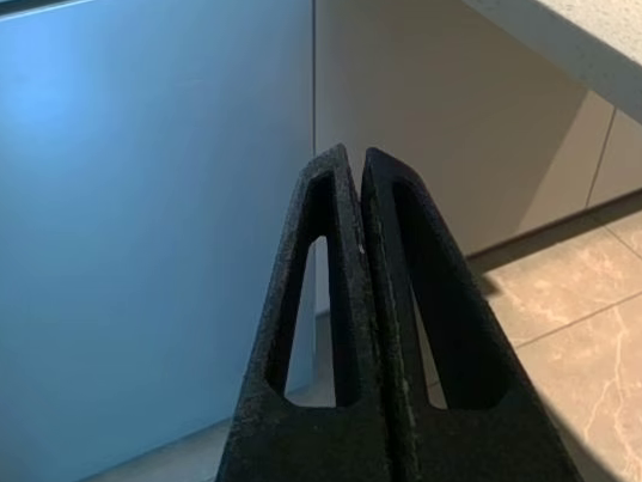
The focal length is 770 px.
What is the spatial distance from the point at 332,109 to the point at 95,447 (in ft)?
2.007

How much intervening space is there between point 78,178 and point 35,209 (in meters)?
0.059

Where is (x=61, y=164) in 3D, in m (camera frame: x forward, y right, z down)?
(0.833, -0.279, -0.084)

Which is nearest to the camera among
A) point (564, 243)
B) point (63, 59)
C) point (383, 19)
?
point (63, 59)

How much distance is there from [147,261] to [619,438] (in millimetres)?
803

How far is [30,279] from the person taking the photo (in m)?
0.913

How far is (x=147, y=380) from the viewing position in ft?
3.697

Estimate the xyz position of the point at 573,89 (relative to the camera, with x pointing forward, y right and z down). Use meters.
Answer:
(1.270, 0.411, -0.250)

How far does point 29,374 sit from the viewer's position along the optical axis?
1.010 m

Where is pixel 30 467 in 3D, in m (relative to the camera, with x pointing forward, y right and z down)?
(1.132, -0.416, 0.322)

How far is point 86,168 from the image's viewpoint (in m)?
0.850

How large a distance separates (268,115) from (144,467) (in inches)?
24.85

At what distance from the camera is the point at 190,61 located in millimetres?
828

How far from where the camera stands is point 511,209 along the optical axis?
140.5cm

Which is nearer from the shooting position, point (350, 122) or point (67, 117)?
point (67, 117)

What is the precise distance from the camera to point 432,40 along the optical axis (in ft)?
3.479

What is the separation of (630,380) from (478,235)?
1.146ft

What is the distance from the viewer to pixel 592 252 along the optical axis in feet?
5.132

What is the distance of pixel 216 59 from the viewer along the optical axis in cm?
84.1

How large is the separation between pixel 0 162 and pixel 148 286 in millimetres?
274

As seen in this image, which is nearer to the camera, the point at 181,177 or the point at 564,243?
the point at 181,177

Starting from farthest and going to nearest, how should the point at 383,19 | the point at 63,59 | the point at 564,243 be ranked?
the point at 564,243 → the point at 383,19 → the point at 63,59
